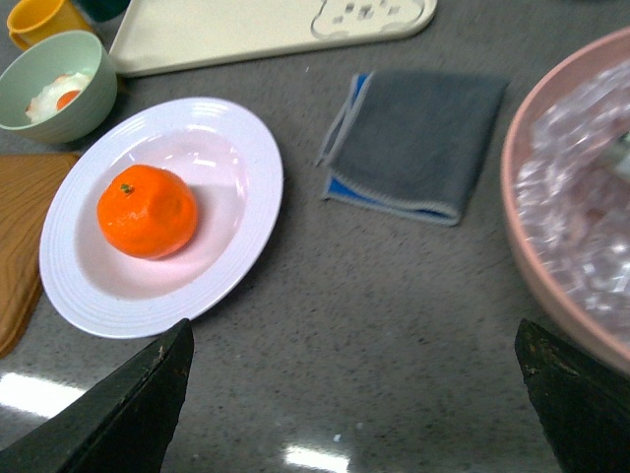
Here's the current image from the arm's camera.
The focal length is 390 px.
which side of the image does the plate located at (112, 295) need to move toward to line up with the gripper?
Answer:
right
Which one, the orange located at (148, 207) or the wooden board located at (31, 177), is farther from the gripper's fingertips?
Answer:
the wooden board
Tell me: right or left, which way does the pink bowl located at (602, 54) have to move to be centred across the width of the photo?
Answer:
left
